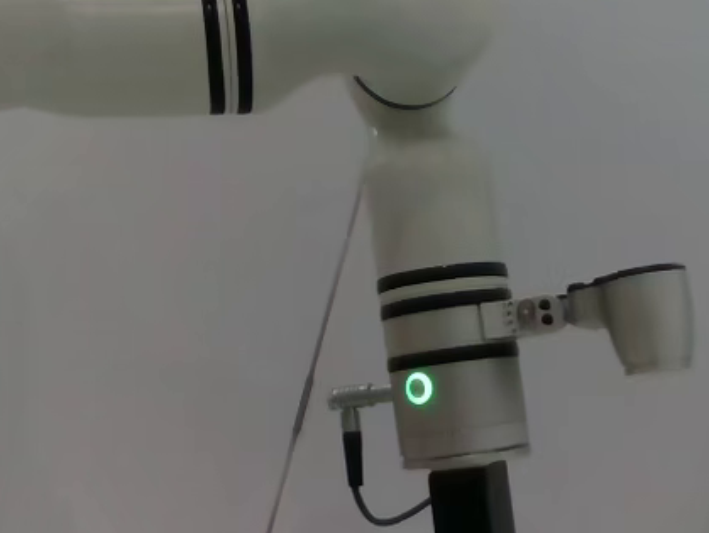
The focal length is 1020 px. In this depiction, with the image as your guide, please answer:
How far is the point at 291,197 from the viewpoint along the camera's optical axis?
720 mm

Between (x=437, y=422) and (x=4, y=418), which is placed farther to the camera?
(x=4, y=418)

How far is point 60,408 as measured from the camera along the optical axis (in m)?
0.698

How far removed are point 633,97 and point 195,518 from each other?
1.429 feet

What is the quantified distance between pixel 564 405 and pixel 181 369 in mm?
280

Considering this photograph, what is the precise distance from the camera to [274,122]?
2.354 feet

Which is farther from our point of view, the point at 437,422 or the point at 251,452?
the point at 251,452

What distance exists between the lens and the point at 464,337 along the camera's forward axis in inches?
16.73

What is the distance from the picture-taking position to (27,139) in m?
0.693

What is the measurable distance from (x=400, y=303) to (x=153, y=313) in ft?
1.036

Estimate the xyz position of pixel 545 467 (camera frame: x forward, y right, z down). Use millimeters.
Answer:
(752, 143, 150)

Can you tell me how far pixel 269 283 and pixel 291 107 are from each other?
12.3 centimetres

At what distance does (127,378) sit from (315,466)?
0.471ft

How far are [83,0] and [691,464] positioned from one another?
0.581 meters

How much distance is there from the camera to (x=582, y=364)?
2.472ft

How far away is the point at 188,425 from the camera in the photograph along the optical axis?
28.00 inches

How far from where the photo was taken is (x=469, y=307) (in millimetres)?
427

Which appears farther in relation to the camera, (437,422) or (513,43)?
(513,43)

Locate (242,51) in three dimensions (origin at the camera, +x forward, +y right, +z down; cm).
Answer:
(38.6, -4.1, -7.9)

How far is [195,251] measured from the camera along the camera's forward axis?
0.711m

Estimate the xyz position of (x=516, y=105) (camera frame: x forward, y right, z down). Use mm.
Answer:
(740, 117, -116)
